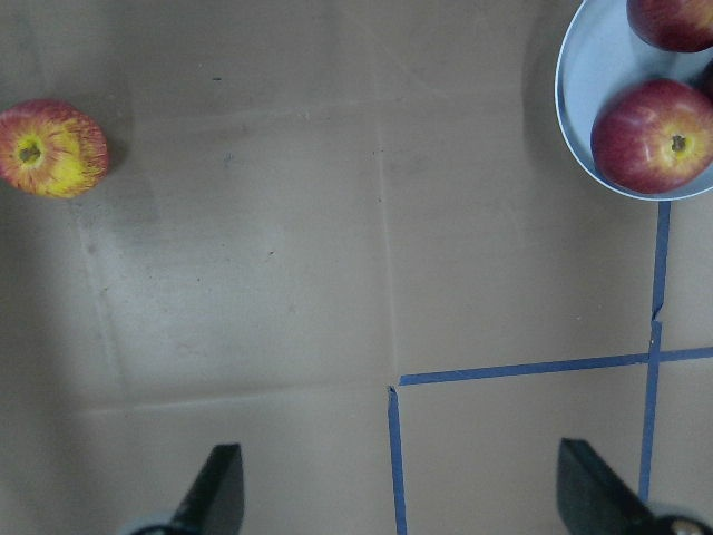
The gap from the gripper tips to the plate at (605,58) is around 14 in.
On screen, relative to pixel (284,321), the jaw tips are lower.
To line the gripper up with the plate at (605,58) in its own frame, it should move 7 in to the right and 8 in up.
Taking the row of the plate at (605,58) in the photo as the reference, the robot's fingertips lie below it.
